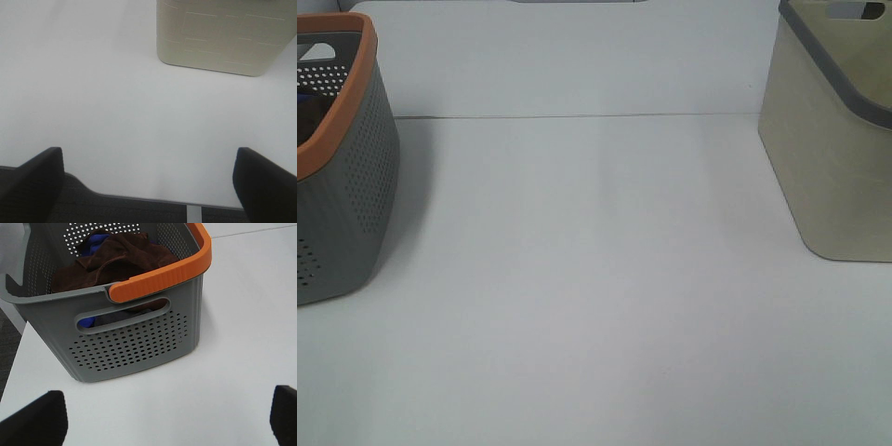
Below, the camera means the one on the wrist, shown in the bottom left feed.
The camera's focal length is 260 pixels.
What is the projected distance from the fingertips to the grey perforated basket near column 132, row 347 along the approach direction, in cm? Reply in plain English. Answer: The forward offset of the grey perforated basket near column 132, row 347 from the gripper's fingertips along the gripper's axis is 25.0 centimeters.
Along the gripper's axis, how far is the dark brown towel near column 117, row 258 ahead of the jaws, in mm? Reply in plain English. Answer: Projected onto the approach axis, the distance from the fingertips to the dark brown towel near column 117, row 258 comes to 373 millimeters.
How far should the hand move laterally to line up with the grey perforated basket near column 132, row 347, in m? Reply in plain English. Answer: I need to move sideways to line up with the grey perforated basket near column 132, row 347, and the move is 0.049 meters left.
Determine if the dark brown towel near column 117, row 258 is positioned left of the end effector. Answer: yep
